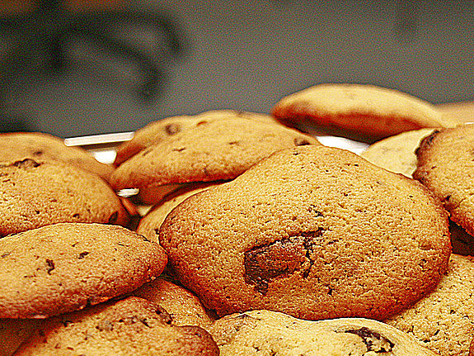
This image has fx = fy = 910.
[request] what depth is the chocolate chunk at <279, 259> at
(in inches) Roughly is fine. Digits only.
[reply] 9
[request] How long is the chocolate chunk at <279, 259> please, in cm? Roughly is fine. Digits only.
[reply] 2
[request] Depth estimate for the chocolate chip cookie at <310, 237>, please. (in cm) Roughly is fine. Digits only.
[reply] 23
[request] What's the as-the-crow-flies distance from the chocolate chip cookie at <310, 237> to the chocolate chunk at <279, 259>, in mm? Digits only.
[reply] 10
